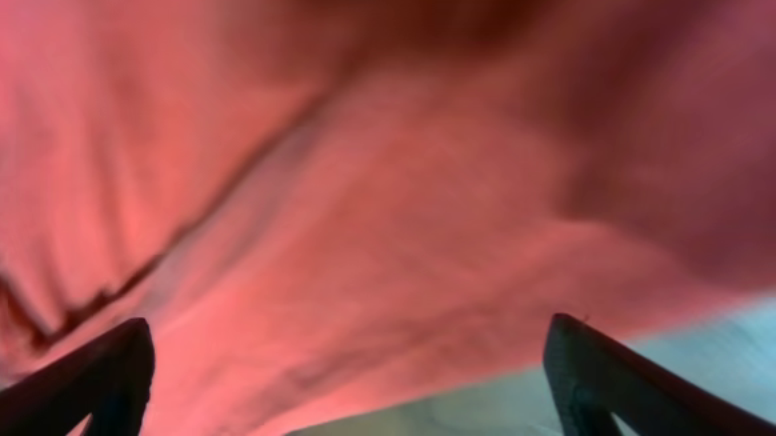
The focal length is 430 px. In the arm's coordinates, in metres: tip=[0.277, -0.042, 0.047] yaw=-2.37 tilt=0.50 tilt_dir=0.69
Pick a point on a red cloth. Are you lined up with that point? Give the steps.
Red cloth: pixel (434, 148)
Going straight down, the gripper lands at: (430, 241)
Offset right in the picture ~ -0.001 m
Offset up in the picture ~ 0.032 m
Picture right, in the arm's axes = (cos(yaw), sin(yaw)) = (cos(-2.37), sin(-2.37)) = (-0.717, -0.697)
Picture up, in the arm's axes = (-sin(yaw), cos(yaw)) = (0.697, -0.717)
Move = offset right * picture right + offset up * picture up = -0.001 * (-0.717, -0.697) + 0.032 * (0.697, -0.717) = (0.023, -0.022) m
Goal = tip + move = (0.277, -0.042) + (0.023, -0.022) = (0.300, -0.064) m
Distance to move = sqrt(0.023**2 + (-0.022)**2) = 0.032 m
Lined up (within 0.02 m)? 0.032 >= 0.02, so no
